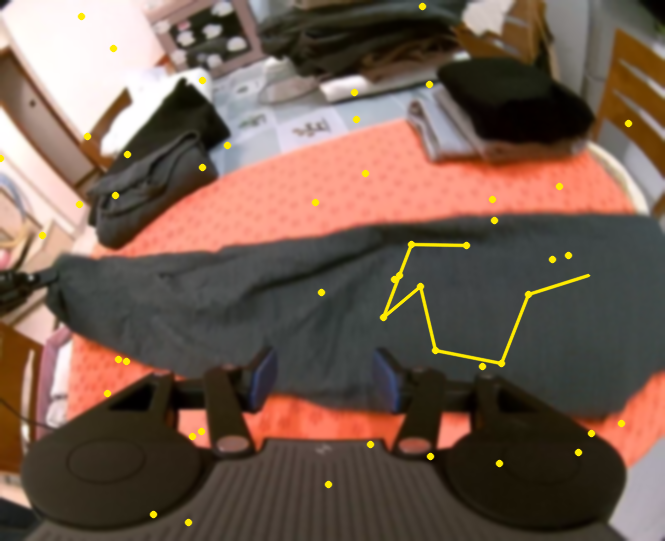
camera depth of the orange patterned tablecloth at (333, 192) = 0.344 meters
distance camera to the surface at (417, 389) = 0.082 meters
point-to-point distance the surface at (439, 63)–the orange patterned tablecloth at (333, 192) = 0.307 meters
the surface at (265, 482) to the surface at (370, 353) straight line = 0.187 meters
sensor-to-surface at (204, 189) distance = 0.411 meters
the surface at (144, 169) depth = 0.372 meters
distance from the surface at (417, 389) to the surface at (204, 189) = 0.419 meters
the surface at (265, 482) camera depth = 0.046 meters
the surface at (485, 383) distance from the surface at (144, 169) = 0.466 meters
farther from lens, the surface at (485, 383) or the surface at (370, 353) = the surface at (370, 353)
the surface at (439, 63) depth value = 0.384 meters
